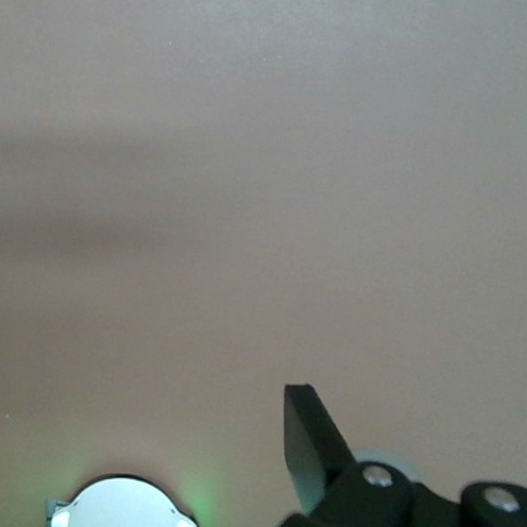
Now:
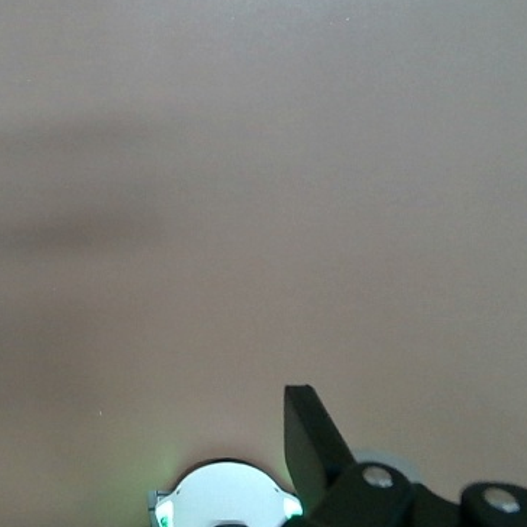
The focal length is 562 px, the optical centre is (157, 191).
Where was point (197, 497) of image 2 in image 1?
[94, 510]
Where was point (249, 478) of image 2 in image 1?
[147, 496]
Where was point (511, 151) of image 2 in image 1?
[425, 201]
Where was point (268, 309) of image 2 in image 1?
[181, 329]
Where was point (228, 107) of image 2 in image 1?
[159, 128]
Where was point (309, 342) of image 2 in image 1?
[218, 366]
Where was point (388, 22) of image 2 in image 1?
[318, 64]
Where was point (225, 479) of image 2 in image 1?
[122, 495]
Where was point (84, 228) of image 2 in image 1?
[9, 229]
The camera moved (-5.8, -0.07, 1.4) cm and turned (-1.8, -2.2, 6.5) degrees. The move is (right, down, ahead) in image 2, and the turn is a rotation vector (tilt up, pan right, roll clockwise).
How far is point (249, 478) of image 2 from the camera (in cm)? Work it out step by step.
Same point in image 1: (147, 496)
Lens distortion: small
With the camera's turn undone = (147, 496) rotated by (1.8, 2.2, -6.5) degrees = (202, 472)
Shift in x = 202 - 249 = -47 px
Pixels from centre = 202 - 157 = 45 px
Depth = (focal length * move right - pixels from centre * move ahead) / shift = (562 * (-5.8) - 45 * 1.4) / (-47) = (-3259.6 - 63) / (-47) = -3322.6 / (-47) = 70.7 cm
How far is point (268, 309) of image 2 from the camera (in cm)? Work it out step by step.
Same point in image 1: (181, 329)
Lens distortion: small
With the camera's turn undone = (181, 329) rotated by (1.8, 2.2, -6.5) degrees = (217, 306)
Shift in x = 217 - 268 = -51 px
Pixels from centre = 217 - 157 = 60 px
Depth = (focal length * move right - pixels from centre * move ahead) / shift = (562 * (-5.8) - 60 * 1.4) / (-51) = (-3259.6 - 84) / (-51) = -3343.6 / (-51) = 65.6 cm
